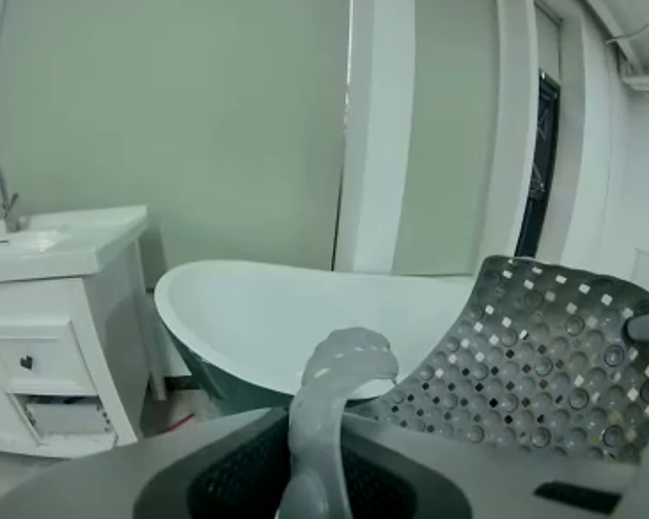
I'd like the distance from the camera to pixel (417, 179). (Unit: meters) 1.361m
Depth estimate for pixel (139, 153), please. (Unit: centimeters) 87.2cm
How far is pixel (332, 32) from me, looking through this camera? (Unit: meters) 1.015m
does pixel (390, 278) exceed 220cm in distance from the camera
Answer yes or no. no
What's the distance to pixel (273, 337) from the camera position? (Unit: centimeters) 97.9cm
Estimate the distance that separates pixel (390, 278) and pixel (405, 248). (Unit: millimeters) 322mm
